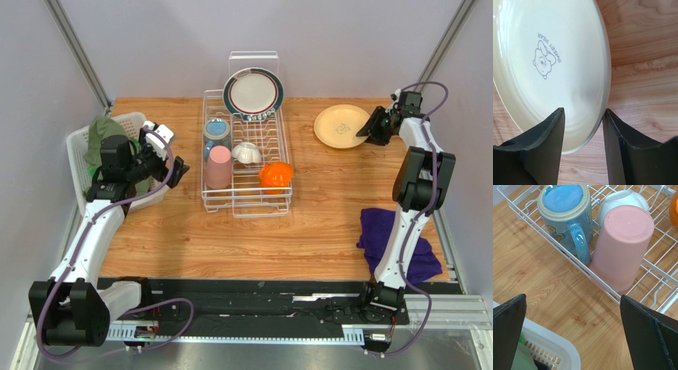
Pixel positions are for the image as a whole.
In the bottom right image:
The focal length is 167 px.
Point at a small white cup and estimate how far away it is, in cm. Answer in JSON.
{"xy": [621, 200], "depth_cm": 28.9}
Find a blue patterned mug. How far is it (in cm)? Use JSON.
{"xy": [565, 208], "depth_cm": 24.5}
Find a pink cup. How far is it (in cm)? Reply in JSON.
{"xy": [623, 243], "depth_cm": 19.6}
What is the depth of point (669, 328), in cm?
7.7
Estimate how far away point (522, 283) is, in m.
0.398
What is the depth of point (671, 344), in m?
0.073
